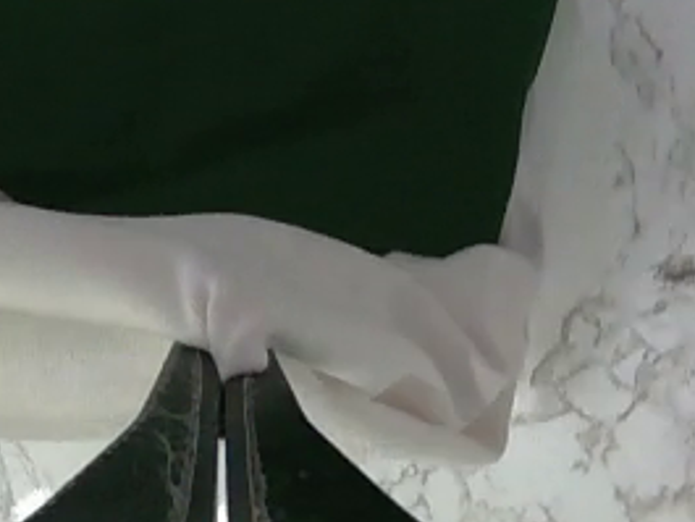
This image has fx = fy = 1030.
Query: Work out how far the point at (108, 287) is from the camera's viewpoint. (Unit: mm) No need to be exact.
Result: 140 mm.
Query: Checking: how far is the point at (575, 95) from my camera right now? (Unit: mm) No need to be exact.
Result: 258 mm.
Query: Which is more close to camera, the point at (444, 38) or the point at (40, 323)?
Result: The point at (40, 323).
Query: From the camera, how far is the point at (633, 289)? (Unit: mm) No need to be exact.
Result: 267 mm.
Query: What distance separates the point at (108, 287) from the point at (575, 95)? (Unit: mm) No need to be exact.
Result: 154 mm.
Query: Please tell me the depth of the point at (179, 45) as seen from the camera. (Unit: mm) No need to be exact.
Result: 298 mm.
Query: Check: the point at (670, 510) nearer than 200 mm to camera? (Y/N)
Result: N.
